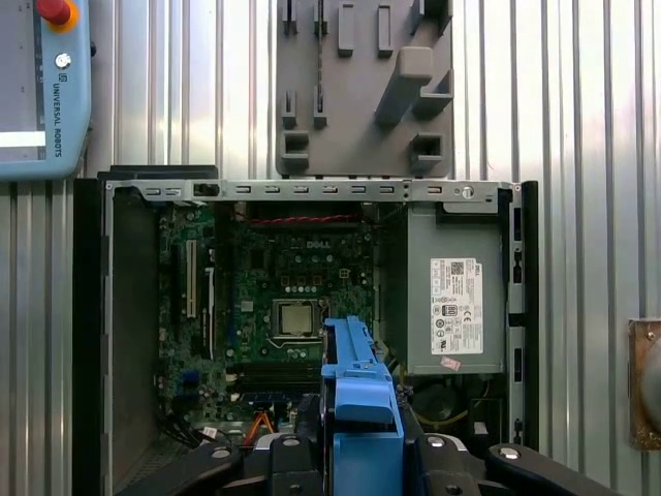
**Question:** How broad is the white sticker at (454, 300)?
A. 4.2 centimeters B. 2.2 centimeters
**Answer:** A.

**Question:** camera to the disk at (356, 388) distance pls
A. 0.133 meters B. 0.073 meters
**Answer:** A.

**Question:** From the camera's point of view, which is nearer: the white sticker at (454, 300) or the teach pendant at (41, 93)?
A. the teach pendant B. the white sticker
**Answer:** B.

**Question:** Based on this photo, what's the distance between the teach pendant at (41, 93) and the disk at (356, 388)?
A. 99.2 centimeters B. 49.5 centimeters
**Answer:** B.

